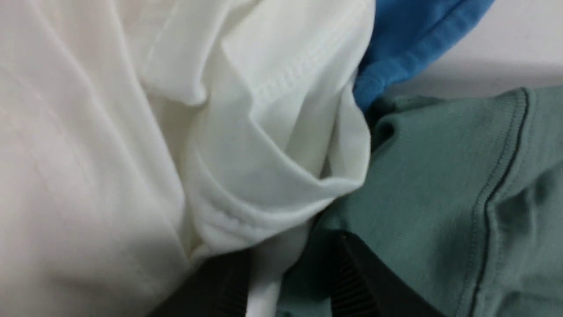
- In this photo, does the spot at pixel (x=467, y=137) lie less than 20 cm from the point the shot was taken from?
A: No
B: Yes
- B
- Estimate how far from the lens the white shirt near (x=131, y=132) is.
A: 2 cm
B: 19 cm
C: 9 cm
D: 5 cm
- C
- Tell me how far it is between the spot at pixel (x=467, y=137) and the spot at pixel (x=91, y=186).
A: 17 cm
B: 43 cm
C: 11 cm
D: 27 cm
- C
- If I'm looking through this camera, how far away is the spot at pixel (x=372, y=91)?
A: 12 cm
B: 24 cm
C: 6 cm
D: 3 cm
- A
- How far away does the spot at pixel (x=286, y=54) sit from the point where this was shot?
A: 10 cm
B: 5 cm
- A
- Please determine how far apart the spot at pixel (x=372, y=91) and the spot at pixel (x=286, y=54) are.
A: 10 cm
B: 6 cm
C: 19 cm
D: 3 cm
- D
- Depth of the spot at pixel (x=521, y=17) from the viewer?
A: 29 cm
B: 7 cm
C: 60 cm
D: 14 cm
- D
